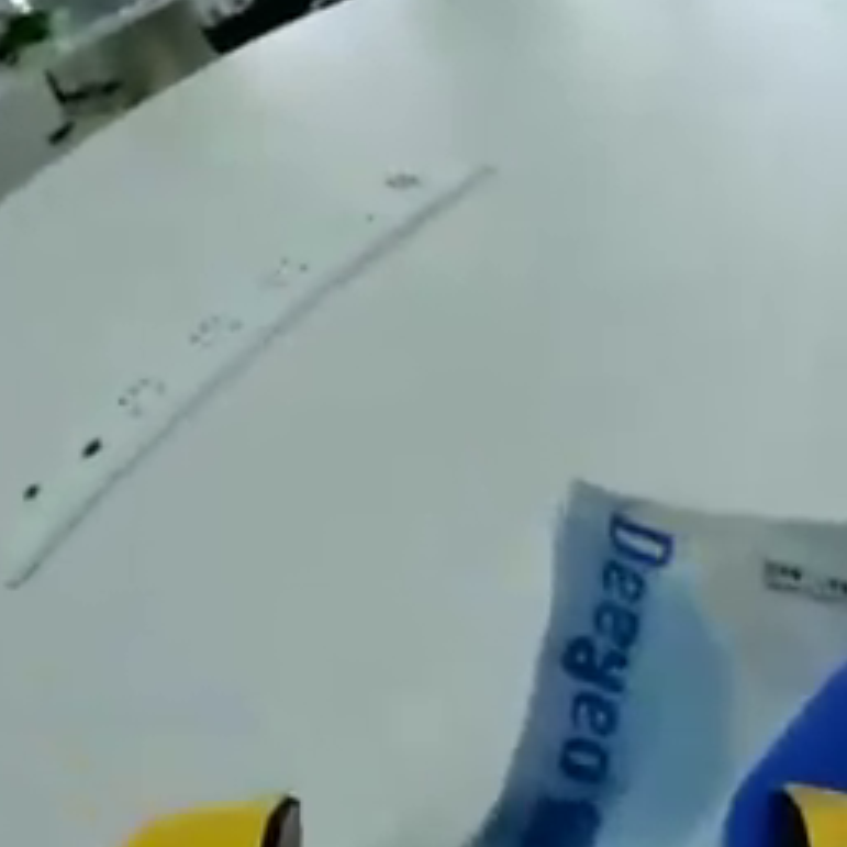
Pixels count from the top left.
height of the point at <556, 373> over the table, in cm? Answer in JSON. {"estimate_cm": 0.0}
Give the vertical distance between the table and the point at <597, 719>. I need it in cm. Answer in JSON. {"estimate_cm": 1.9}
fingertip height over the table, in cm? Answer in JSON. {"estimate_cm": 2.7}
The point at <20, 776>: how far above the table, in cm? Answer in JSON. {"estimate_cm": 0.0}
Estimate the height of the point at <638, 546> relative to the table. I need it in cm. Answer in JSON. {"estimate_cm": 2.4}
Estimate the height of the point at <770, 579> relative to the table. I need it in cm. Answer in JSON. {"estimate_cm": 1.6}
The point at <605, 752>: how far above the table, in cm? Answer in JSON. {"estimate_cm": 1.7}
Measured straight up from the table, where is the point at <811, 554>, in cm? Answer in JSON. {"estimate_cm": 1.7}
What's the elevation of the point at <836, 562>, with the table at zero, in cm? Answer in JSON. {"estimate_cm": 1.5}
